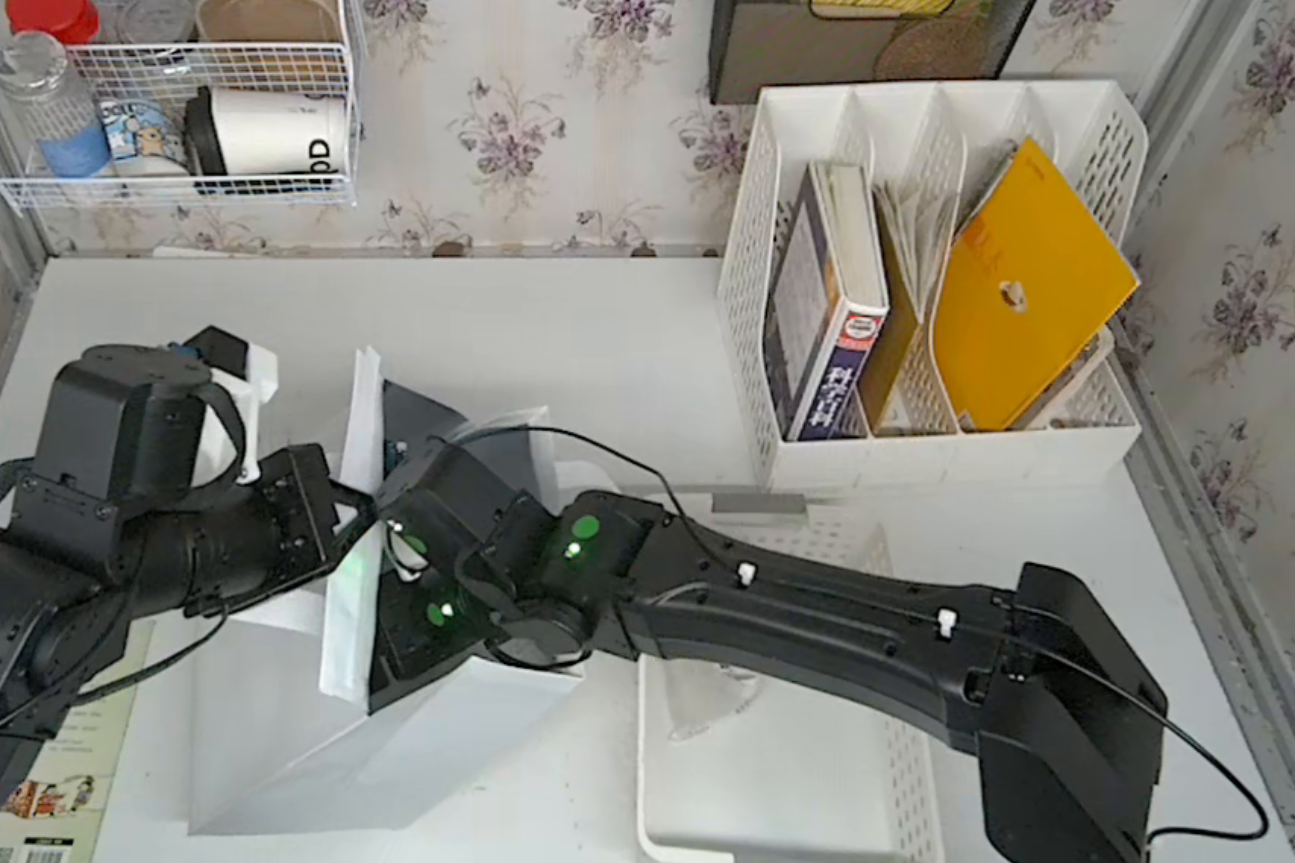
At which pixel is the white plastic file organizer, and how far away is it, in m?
(925, 284), 0.887 m
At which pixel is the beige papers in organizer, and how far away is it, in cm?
(916, 213), 94.3 cm
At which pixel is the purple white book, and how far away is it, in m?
(819, 331), 0.899 m
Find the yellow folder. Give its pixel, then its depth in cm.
(1034, 278), 97.4 cm
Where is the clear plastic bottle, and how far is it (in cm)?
(52, 123), 92.8 cm
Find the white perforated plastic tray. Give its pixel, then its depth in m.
(760, 781), 0.857 m
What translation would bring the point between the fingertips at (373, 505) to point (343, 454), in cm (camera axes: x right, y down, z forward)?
-1.9, -3.1, 0.3
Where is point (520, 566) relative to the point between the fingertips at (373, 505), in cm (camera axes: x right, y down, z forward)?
8.8, 2.8, -4.2
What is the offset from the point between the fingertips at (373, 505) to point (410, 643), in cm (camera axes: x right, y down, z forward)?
1.8, 9.3, 4.0
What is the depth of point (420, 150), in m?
1.172
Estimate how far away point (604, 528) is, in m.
0.597
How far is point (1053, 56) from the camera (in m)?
1.093
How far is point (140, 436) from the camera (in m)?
0.474
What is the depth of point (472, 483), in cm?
62.0
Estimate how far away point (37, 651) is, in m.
0.421
